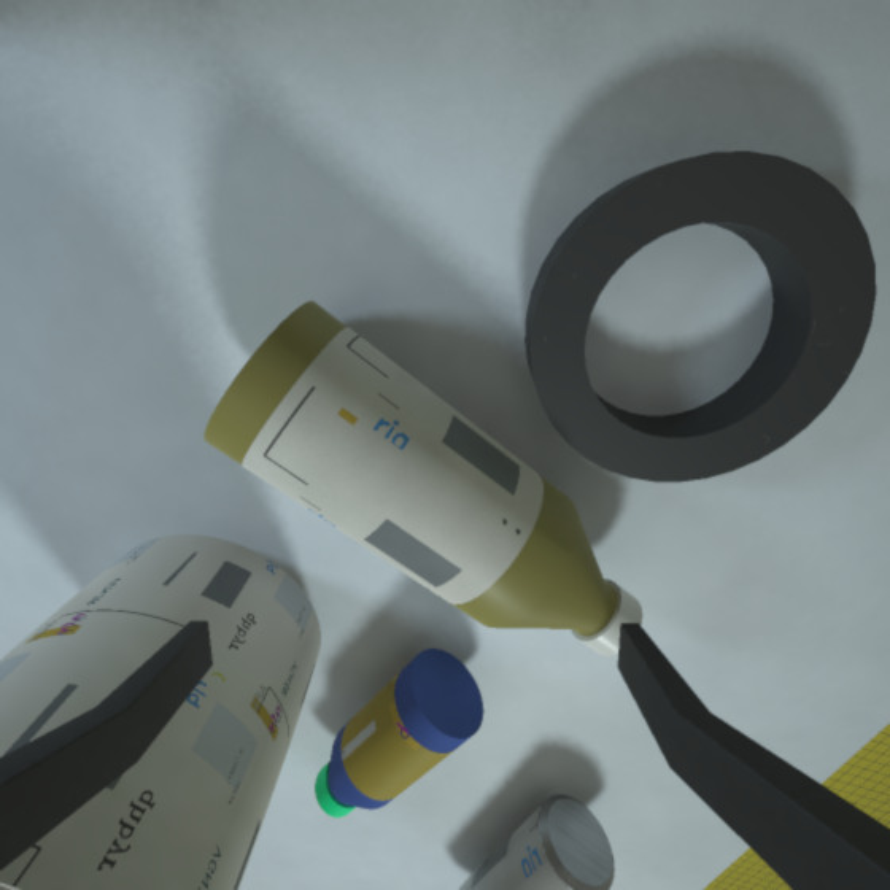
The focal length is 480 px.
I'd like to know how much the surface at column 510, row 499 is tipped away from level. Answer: 55°
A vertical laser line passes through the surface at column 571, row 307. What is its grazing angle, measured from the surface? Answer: 90°
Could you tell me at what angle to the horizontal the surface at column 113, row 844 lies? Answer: 90°
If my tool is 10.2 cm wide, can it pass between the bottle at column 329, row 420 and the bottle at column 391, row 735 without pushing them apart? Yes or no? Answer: No
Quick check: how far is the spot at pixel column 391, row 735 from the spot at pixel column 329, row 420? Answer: 18.0 cm
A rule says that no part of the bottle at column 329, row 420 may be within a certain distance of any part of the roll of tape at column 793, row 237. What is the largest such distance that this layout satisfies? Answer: 1.7 cm
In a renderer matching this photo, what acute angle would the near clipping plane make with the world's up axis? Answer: 65°
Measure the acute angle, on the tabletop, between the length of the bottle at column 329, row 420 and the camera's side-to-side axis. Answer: 38°
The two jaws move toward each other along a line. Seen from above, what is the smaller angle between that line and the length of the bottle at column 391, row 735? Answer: 53°
